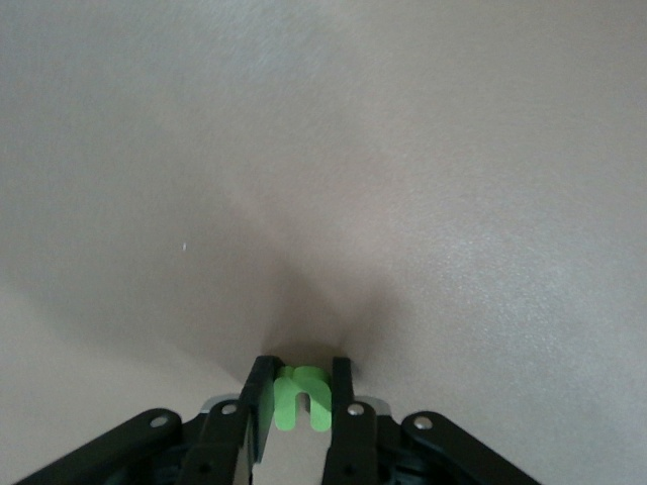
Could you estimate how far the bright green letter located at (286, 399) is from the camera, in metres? 0.151 m or so.
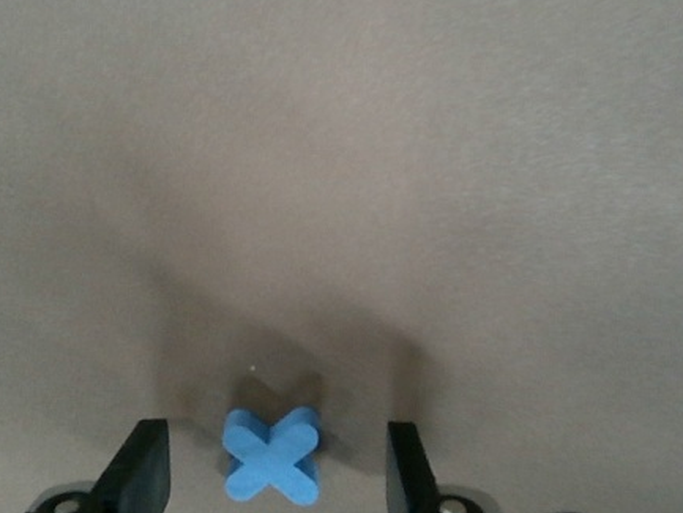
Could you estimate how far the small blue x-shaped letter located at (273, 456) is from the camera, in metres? 0.151 m or so.
